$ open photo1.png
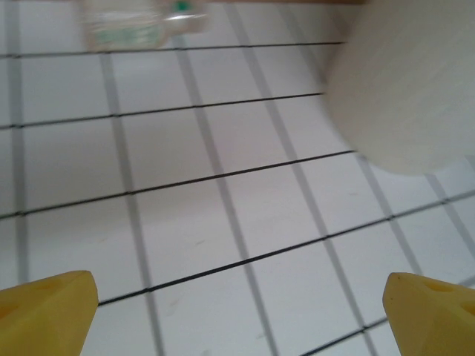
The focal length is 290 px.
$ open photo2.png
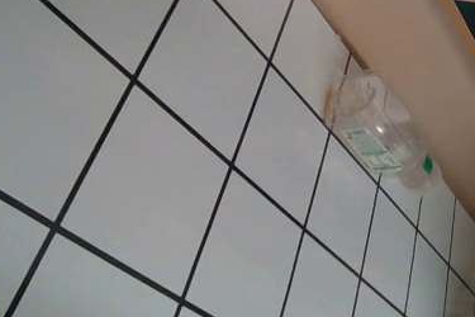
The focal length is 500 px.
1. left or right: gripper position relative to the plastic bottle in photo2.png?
Left.
